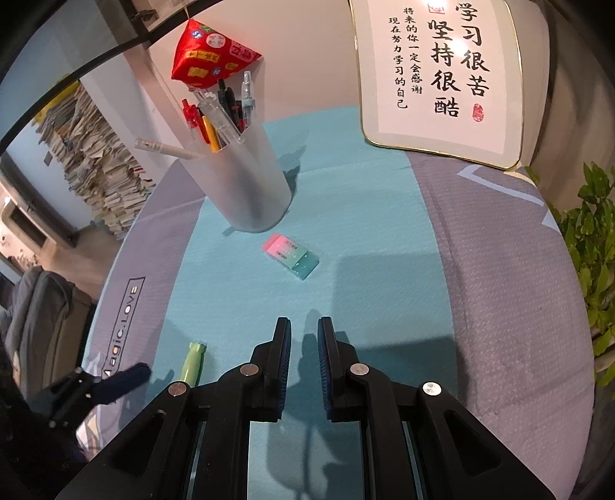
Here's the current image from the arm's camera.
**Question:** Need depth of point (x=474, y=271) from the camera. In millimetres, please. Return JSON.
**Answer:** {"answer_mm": 145}

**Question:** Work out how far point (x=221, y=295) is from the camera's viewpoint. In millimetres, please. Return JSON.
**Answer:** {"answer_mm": 198}

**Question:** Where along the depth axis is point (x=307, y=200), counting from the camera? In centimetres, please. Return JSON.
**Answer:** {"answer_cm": 22.9}

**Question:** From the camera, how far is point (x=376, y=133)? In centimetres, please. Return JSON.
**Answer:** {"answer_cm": 23.5}

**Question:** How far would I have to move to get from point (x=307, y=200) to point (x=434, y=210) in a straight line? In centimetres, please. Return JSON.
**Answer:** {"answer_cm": 12.1}

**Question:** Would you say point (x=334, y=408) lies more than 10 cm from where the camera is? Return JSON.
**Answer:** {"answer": false}

